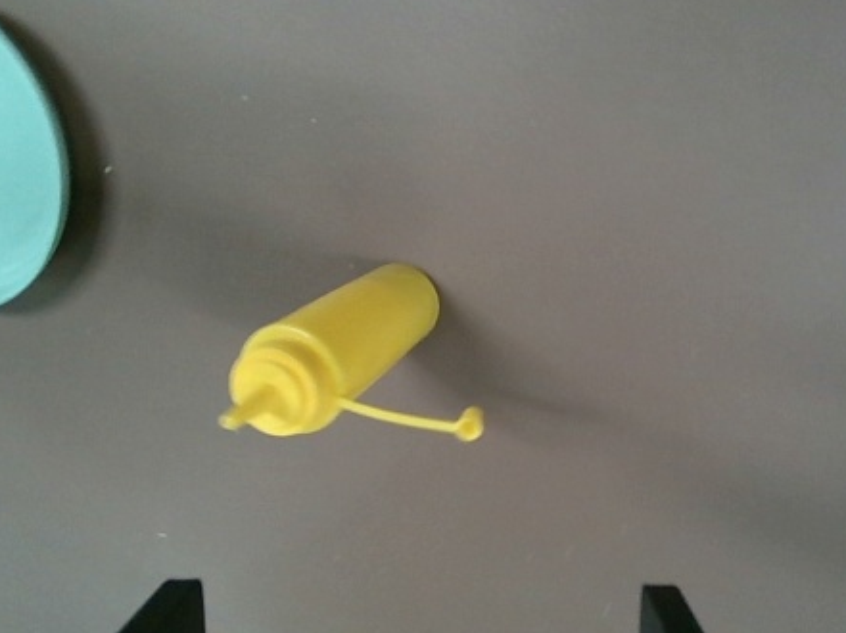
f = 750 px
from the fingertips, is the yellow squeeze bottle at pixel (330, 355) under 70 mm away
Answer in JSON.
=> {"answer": false}
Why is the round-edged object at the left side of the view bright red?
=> It's actually turquoise, not red.
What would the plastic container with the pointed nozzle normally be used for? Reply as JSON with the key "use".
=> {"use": "squeezing out sauces or condiments such as mustard"}
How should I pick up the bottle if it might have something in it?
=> Grip it gently around the body without squeezing hard, since pressure could push its contents out of the uncapped nozzle.
